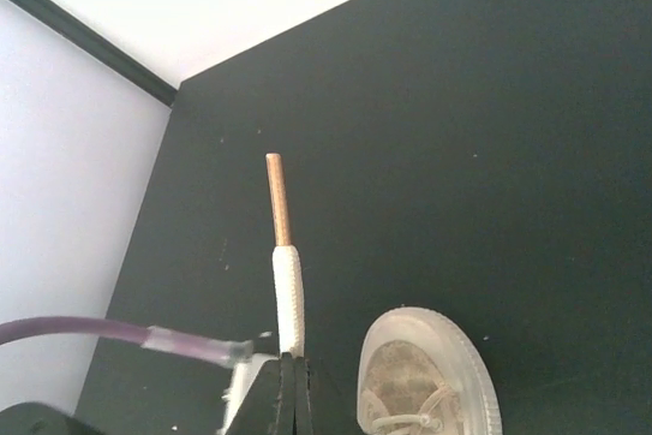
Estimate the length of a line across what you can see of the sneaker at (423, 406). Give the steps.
Physical size: about 10.0 cm
Edges: (357, 406), (497, 406)
Size in the image = 497 - 357 = 140 px
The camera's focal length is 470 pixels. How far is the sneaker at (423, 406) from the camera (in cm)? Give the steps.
Distance from the camera = focal length * physical size / size in the image = 470 * 10.0 / 140 = 33.6 cm
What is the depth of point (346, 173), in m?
0.533
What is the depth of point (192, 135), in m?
0.808
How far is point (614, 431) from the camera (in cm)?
29.2
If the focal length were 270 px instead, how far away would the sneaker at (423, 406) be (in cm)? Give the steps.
Distance from the camera = focal length * physical size / size in the image = 270 * 10.0 / 140 = 19.3 cm
